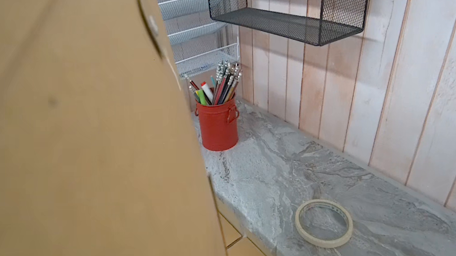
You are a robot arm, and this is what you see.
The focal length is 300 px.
> which is nearer, the tape roll or the red pencil cup
tape roll
> Estimate the tape roll's real width, not how big it looks in the image. Report lengths in m. Leave out the unit.
0.094
